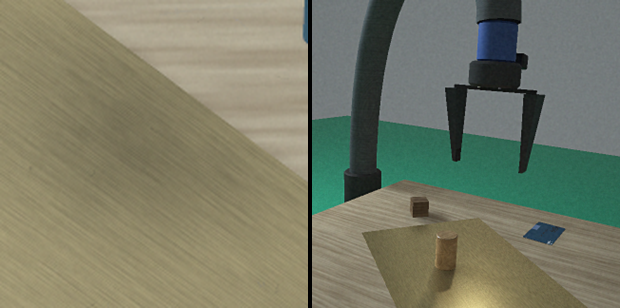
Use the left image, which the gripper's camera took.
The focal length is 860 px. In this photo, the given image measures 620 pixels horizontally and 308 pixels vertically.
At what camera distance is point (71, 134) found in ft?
0.946

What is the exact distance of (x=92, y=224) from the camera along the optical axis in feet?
0.958

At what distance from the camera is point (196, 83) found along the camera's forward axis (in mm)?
288

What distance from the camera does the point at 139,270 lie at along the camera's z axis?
0.294m

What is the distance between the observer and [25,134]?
0.288 metres

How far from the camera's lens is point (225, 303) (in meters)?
0.296

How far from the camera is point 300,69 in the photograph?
28.8 centimetres
